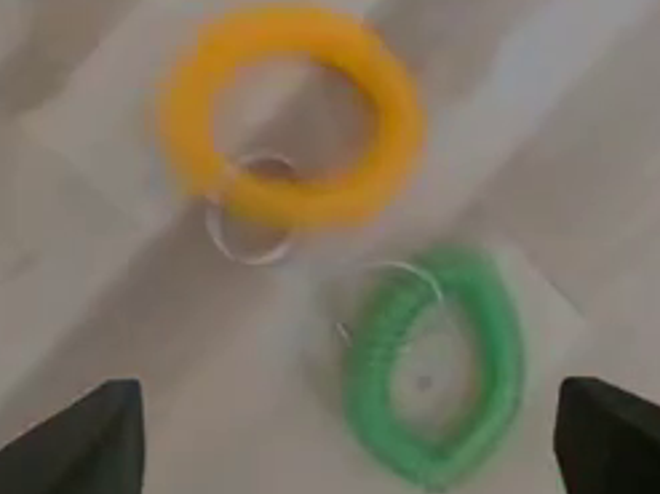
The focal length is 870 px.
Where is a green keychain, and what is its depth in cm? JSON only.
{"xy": [431, 463], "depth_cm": 21.7}
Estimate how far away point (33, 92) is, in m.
0.178
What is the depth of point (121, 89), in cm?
18.2
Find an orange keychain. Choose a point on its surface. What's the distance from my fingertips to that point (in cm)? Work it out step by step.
Where the fingertips would meet: pixel (343, 408), depth ≈ 11.0 cm
Orange keychain: pixel (276, 30), depth ≈ 18.1 cm
Ahead = object depth - fingertip depth = 18.1 - 11.0 = 7.1 cm
Right of the fingertips ≈ -0.7 cm
Down from the fingertips ≈ -6.7 cm
Total distance = √(ahead² + right² + down²) = √(7.1² + (-0.7)² + (-6.7)²) = 9.8 cm
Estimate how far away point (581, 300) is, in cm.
21.9
